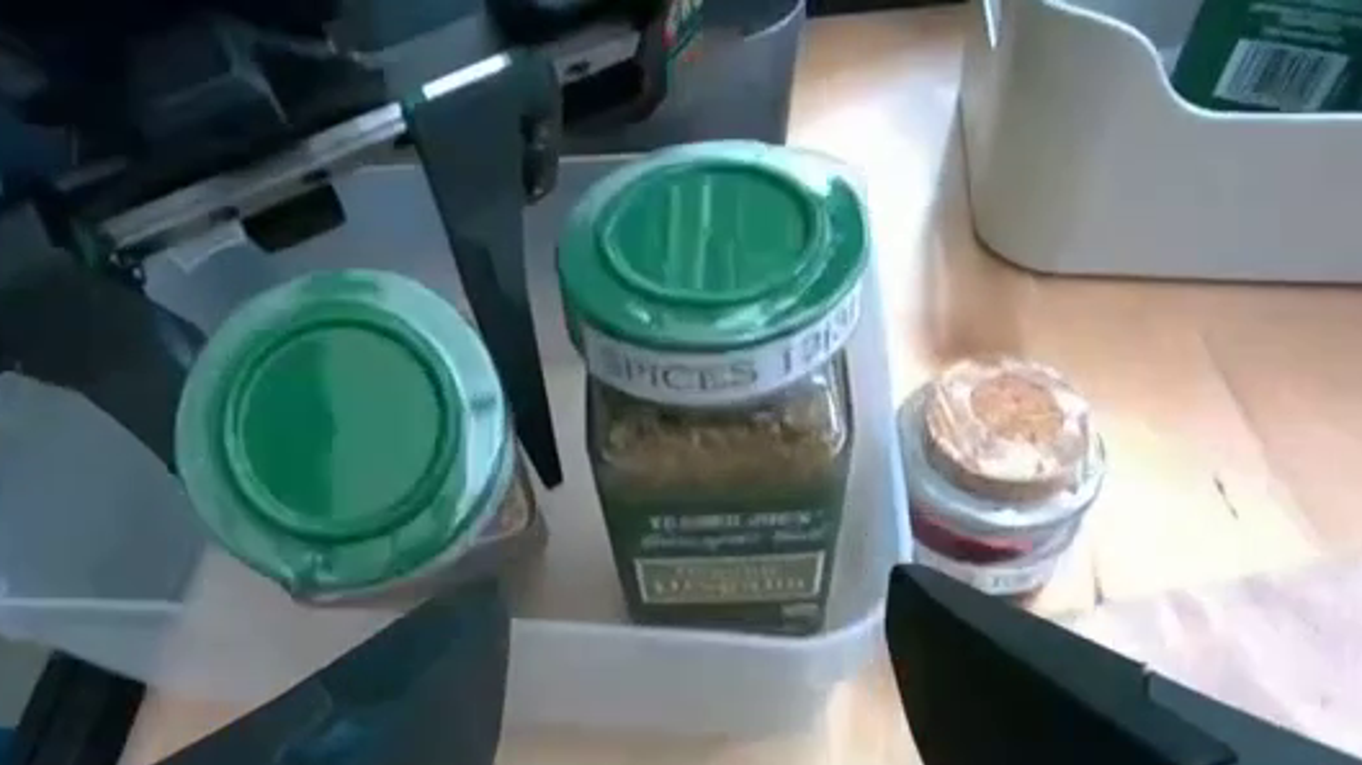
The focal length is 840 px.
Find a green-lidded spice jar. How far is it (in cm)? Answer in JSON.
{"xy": [714, 245], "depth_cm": 11.5}
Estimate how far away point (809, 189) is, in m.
0.117
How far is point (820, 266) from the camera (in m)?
0.110
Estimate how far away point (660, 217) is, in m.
0.119
